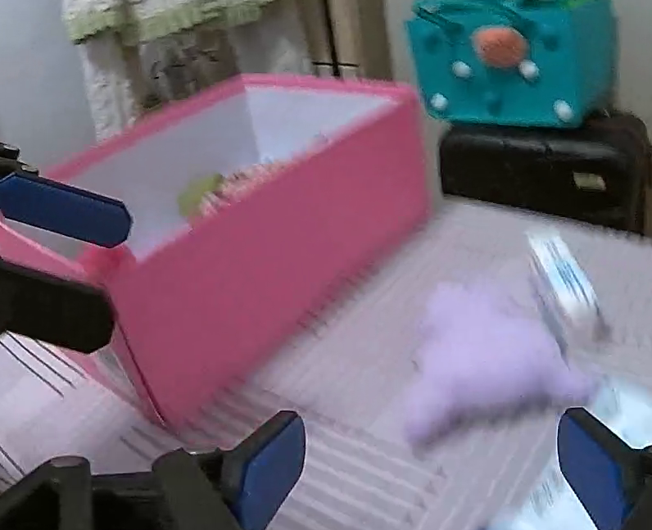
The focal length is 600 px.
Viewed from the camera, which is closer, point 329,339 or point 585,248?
point 329,339

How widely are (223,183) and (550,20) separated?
1.958ft

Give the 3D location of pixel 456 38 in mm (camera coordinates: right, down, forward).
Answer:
(202, -369, 930)

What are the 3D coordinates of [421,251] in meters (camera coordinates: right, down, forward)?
(0.070, -0.010, 0.446)

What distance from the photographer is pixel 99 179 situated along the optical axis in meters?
0.458

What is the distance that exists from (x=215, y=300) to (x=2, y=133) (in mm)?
1546

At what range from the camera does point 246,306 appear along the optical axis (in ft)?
1.127

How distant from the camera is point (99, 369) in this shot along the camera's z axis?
356 millimetres

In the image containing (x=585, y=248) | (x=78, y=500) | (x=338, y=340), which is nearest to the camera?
(x=78, y=500)

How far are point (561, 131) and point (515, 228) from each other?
1.824 feet

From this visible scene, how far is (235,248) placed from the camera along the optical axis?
32.7cm

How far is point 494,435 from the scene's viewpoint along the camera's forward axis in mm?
290

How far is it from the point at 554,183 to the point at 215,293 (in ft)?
2.480

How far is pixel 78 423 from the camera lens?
348 millimetres

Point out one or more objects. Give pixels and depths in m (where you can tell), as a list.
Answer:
- black case (545,169): 0.927 m
- pink box (274,276): 0.357 m
- purple plush toy (479,358): 0.303 m
- teal felt bag (512,63): 0.886 m
- blue-white tissue pack (569,505)

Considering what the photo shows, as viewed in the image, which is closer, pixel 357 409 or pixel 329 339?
pixel 357 409

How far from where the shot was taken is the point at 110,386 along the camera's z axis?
0.359 meters

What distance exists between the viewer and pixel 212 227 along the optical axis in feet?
1.019
